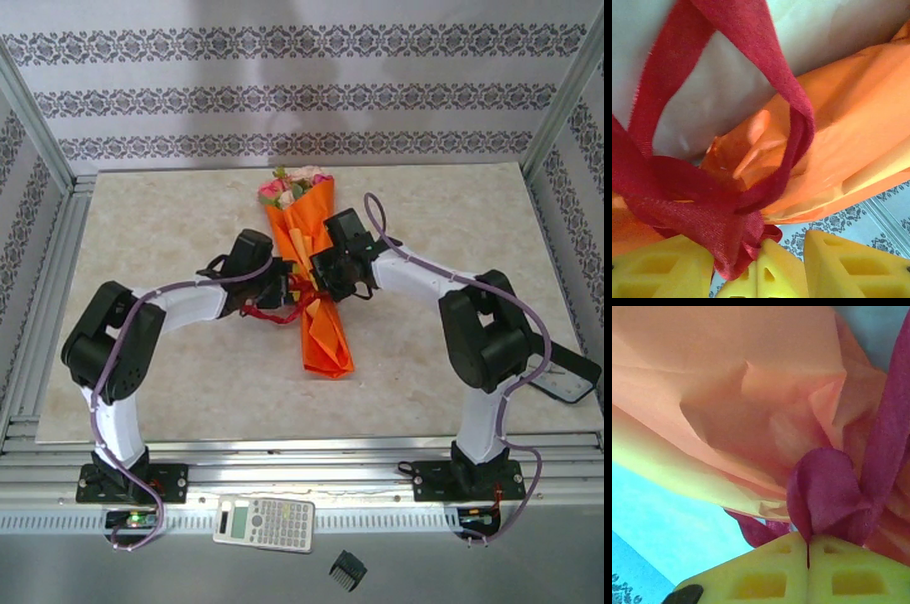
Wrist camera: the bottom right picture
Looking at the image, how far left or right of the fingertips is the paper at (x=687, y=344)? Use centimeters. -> Should be 2.7 centimeters left.
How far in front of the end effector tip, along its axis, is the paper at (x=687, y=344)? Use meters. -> Roughly 0.007 meters ahead of the tips.
